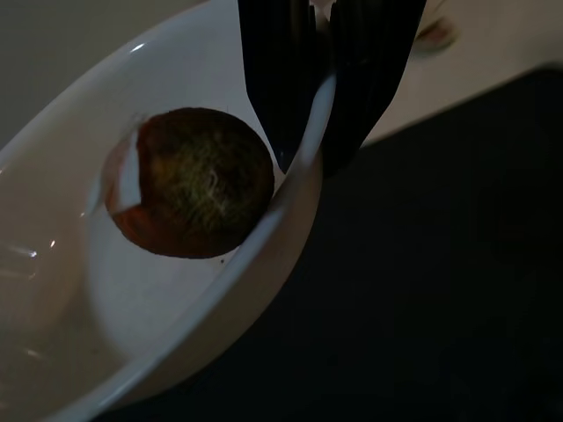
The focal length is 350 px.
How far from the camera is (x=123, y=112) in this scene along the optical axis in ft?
0.555

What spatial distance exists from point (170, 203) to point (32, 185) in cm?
13.4

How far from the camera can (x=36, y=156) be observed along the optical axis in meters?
0.165

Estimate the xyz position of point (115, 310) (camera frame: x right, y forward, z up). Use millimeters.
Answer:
(-67, 142, -39)

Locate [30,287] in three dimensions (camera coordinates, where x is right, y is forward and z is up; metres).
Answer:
(-0.110, 0.154, -0.032)

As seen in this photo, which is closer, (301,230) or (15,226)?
(301,230)

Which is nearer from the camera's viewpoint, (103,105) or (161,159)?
(161,159)

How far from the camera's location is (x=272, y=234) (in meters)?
0.068

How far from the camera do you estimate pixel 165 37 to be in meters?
0.155

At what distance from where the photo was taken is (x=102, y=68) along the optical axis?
0.168 meters

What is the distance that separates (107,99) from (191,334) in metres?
0.146

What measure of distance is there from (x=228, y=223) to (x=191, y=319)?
0.77 inches

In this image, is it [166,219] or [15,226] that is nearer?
[166,219]

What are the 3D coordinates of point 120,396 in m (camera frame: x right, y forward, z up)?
(-0.031, 0.066, -0.034)

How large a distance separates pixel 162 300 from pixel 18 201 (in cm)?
9.0

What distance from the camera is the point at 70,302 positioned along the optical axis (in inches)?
5.96

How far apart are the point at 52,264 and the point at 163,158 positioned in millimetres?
126

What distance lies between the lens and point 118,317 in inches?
5.52

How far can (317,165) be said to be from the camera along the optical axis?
0.073m

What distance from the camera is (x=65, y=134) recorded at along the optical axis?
0.556ft
